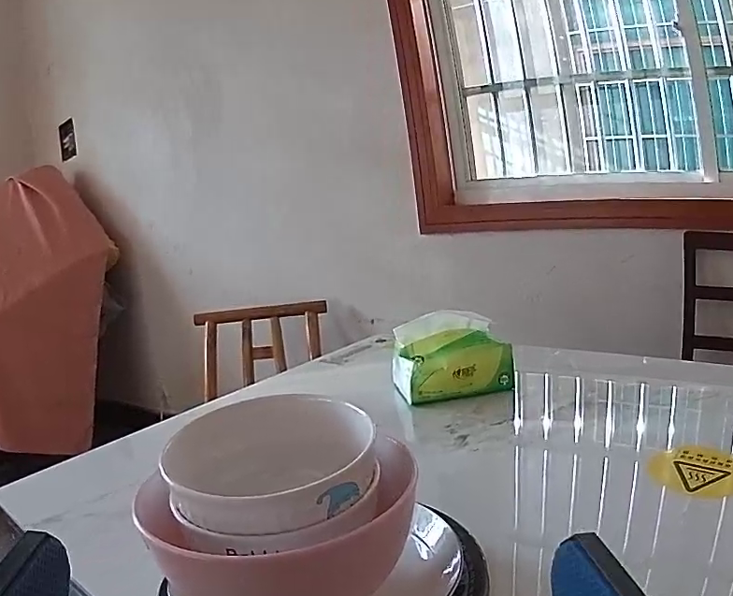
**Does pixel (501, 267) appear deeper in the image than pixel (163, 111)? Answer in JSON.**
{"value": false}

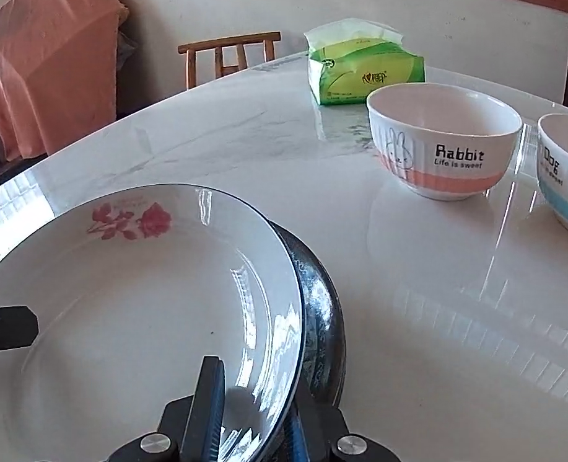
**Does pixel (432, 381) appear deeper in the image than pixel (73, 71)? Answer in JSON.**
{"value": false}

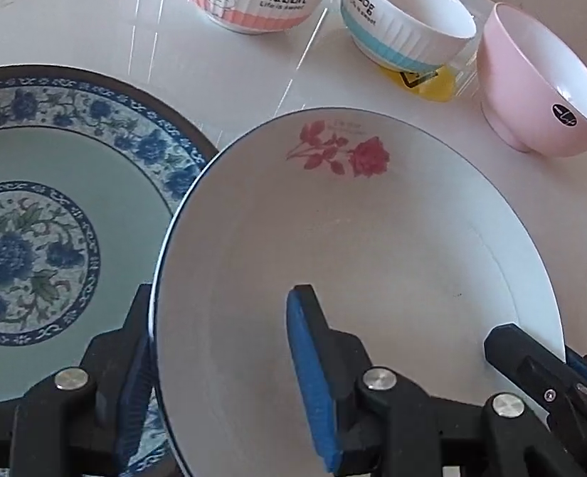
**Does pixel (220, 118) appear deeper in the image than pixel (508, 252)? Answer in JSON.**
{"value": true}

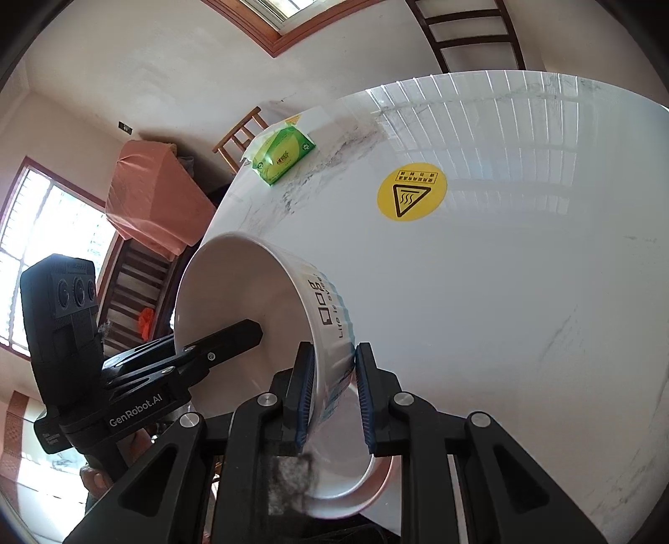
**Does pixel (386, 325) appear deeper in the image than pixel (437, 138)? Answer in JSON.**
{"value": false}

